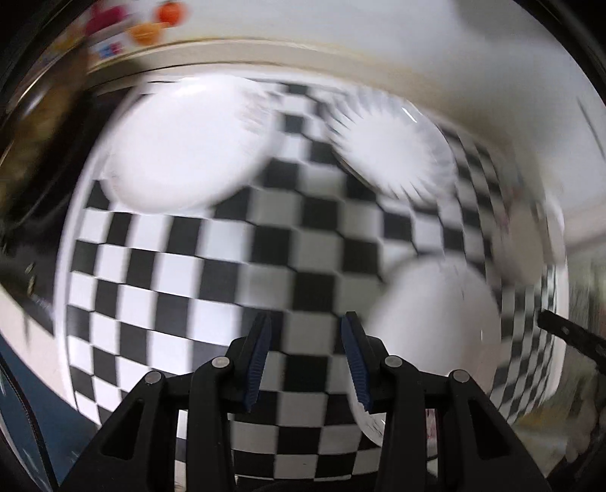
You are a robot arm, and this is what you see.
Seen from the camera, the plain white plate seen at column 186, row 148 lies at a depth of 21.1 cm.
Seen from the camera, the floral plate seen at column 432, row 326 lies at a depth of 20.8 cm.
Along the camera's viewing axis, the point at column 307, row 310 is 19.5 cm out.
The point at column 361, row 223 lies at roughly 22.0 cm from the camera.
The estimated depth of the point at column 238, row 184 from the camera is 21.0 cm.
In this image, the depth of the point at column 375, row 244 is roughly 21.7 cm.
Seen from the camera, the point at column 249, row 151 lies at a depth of 21.9 cm.
